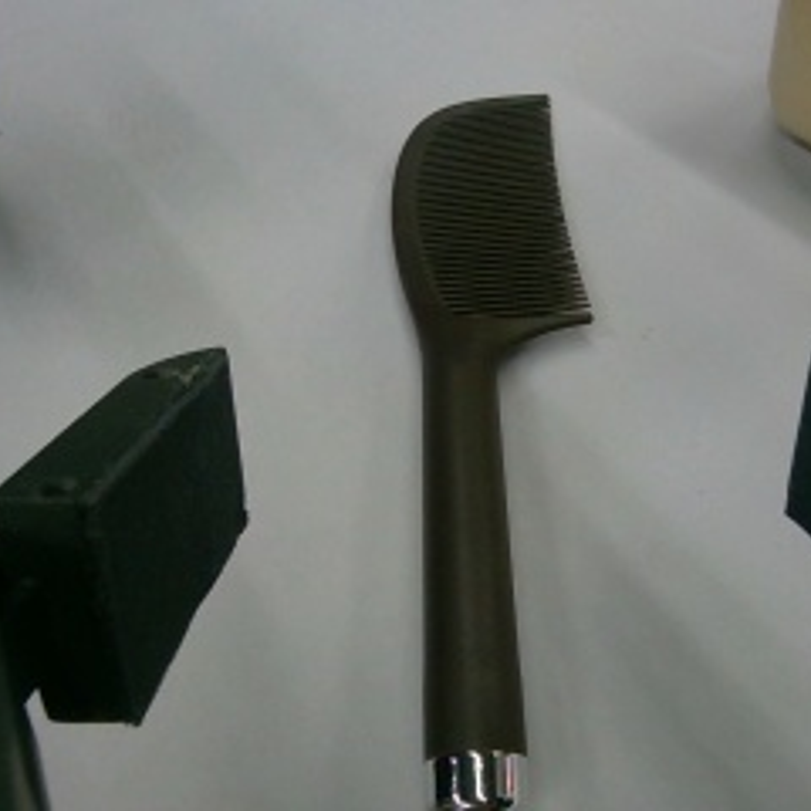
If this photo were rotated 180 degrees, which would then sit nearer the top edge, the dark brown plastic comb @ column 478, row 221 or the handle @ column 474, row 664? The handle
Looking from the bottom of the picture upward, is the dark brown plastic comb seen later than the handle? Yes
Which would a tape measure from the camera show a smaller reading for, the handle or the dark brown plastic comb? The handle
